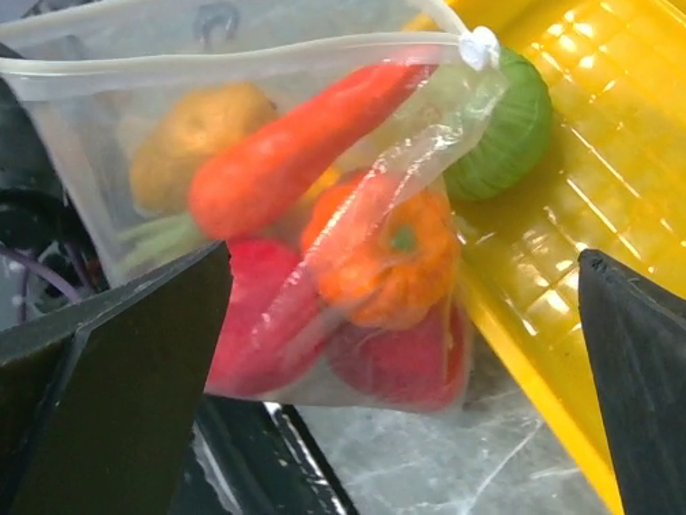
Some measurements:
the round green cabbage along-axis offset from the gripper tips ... 15.4cm
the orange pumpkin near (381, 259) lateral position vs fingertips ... 1.4cm left
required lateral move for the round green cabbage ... right
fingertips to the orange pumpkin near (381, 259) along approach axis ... 7.0cm
